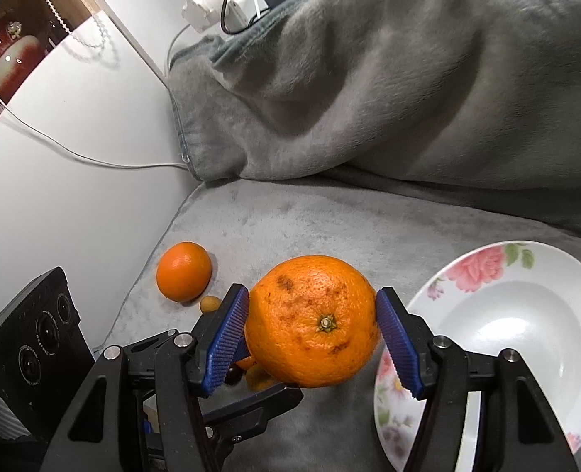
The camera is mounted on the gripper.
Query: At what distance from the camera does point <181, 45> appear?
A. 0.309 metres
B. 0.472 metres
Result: A
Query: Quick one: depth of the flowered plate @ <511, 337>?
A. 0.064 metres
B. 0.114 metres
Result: B
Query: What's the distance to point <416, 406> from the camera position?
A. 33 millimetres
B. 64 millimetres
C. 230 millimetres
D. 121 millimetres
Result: D
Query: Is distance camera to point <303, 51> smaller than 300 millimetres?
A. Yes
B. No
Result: A
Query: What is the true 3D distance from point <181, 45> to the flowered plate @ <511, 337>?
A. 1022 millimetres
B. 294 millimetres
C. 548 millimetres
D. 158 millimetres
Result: C
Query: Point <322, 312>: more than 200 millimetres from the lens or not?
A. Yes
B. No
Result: B
